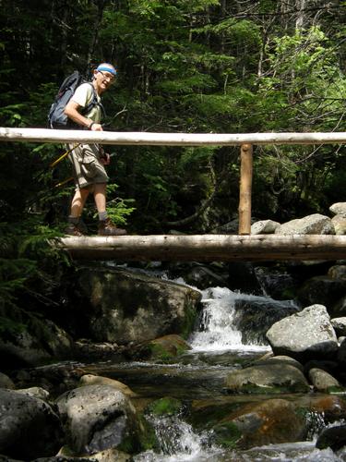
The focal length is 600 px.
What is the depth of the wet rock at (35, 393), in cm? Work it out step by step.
Opposite edges: (16, 390), (48, 399)
Actual span ≈ 35.7 cm
Apparent span = √((48 - 16)² + (399 - 390)²) = 33 px
Distance from the camera = focal length × actual span / apparent span = 600 × 35.7 / 33 = 649.1 cm
